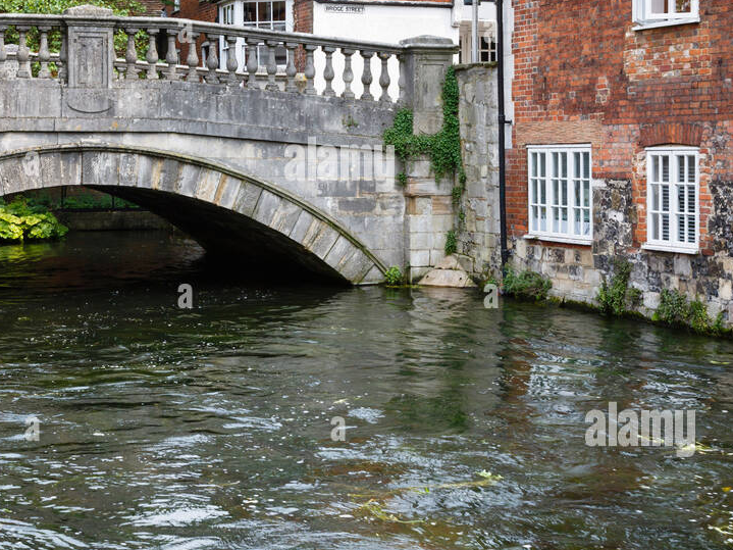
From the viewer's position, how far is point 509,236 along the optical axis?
17.5 m

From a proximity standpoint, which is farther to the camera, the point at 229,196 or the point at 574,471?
the point at 229,196

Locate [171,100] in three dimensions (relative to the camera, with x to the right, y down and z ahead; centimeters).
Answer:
(-264, -237, 1634)

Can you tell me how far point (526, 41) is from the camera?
16.9 meters

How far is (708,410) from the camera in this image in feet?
34.1

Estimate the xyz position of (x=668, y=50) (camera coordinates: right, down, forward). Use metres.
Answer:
(3.54, -2.63, 14.23)

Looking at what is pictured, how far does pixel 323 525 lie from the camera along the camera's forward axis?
7443 mm

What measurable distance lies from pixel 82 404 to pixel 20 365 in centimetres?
210

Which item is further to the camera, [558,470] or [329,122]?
[329,122]

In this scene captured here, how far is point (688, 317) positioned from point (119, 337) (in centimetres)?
668

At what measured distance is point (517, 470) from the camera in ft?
28.4

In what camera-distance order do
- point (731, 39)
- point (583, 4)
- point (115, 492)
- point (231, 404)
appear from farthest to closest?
point (583, 4) > point (731, 39) > point (231, 404) > point (115, 492)

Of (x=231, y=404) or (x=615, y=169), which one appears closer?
(x=231, y=404)

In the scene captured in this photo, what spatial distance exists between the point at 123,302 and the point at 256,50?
13.6ft

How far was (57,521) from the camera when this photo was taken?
748 centimetres

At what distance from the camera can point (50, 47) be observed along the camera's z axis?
17.4m

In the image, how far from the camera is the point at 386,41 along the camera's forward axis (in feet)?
82.2

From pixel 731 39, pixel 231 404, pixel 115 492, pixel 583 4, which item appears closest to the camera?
pixel 115 492

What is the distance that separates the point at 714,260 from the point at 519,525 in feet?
23.4

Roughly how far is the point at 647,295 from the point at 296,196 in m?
5.29

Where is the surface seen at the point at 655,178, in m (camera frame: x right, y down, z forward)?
(3.49, -1.17, 14.74)

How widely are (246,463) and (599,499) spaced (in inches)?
100

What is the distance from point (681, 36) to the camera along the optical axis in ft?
46.0
